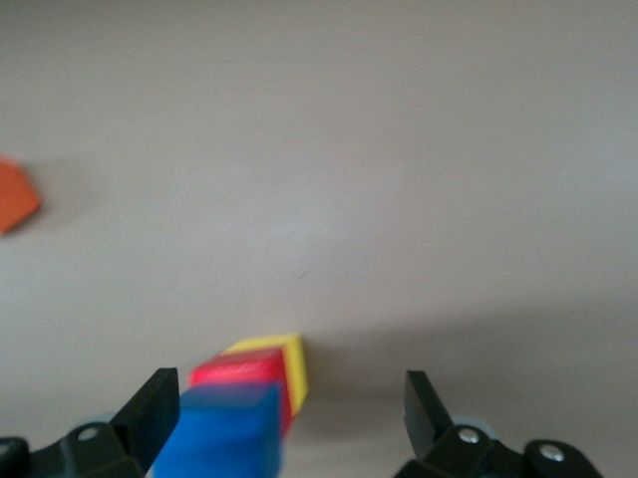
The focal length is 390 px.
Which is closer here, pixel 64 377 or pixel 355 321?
pixel 355 321

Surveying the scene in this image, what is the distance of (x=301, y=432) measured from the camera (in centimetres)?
30.8

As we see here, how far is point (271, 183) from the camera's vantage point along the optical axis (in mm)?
328

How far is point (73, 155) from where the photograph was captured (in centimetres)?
35.0

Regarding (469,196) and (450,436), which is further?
(469,196)

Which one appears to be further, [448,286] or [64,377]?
[64,377]

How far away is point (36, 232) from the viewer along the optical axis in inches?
13.71

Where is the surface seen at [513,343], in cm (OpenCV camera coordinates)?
(14.9, 7.9, 29.7)

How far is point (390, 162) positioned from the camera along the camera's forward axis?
31.9cm

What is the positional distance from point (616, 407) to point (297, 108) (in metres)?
0.342

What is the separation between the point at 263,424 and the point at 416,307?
16.9cm

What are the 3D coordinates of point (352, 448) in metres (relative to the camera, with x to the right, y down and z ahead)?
(0.024, 0.165, 0.303)

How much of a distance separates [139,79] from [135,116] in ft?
0.114

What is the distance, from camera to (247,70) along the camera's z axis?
0.339 meters

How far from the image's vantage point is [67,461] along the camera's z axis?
9.3cm

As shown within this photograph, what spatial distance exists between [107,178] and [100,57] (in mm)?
117

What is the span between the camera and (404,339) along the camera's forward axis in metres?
0.306

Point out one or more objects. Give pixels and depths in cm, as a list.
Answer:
- blue block (227,431): 16.9 cm
